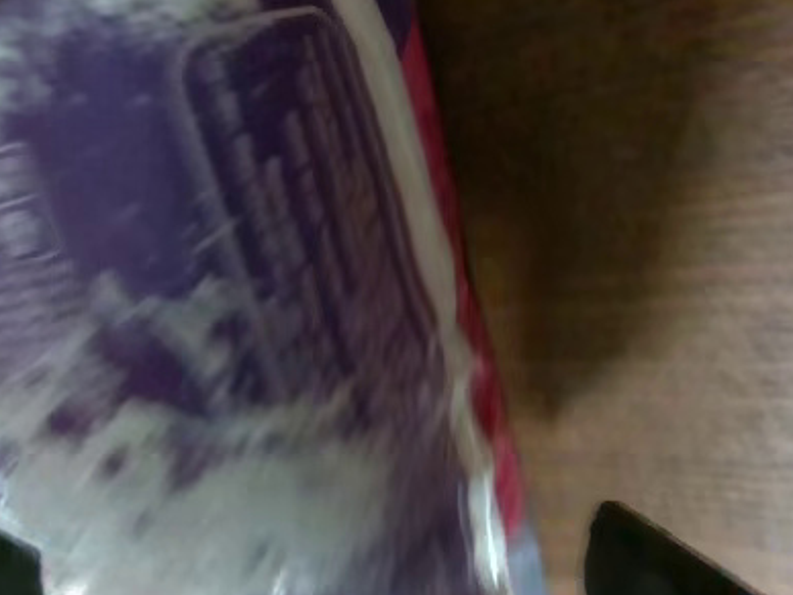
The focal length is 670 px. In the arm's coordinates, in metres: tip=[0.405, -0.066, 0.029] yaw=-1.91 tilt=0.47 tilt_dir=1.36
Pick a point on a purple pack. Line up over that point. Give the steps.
Purple pack: at (92, 291)
Spot straight below the gripper: (399, 395)
Offset right in the picture ≈ -0.020 m
Offset up in the picture ≈ 0.042 m
Picture right, in the arm's axes = (cos(yaw), sin(yaw)) = (cos(-1.91), sin(-1.91)) = (-0.333, -0.943)
Picture up, in the arm's axes = (-sin(yaw), cos(yaw)) = (0.943, -0.333)
Move = offset right × picture right + offset up × picture up = -0.020 × (-0.333, -0.943) + 0.042 × (0.943, -0.333) = (0.046, 0.005) m
New position = tip + move = (0.405, -0.066) + (0.046, 0.005) = (0.451, -0.061) m
Distance to move = √(0.046² + 0.005²) = 0.046 m
Lined up before the move (within 0.02 m)? 0.046 ≥ 0.02, so no
